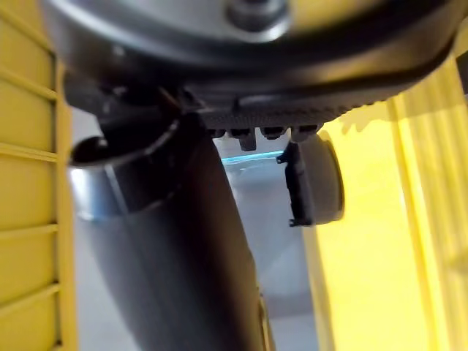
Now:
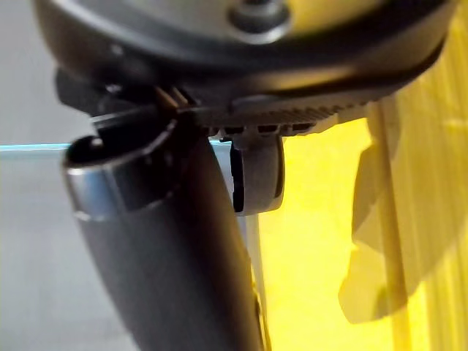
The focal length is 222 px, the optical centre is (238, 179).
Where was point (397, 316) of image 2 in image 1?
[424, 306]
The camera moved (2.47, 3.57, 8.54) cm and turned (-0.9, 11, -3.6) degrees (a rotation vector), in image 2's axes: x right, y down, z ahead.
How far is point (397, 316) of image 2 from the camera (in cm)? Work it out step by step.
Match in image 1: (424, 306)
Lens distortion: small
Without the rotation = (424, 306) rotated by (0.9, -11, 3.6) degrees = (353, 295)
Disparity in x = 353 − 397 = -44 px
Pixels from centre = 353 − 238 = 115 px
Depth = (focal length × move right − pixels from centre × move ahead) / disparity = (222 × 2.47 − 115 × 8.54) / (-44) = (548.34 − 982.1) / (-44) = -433.76 / (-44) = 9.9 cm
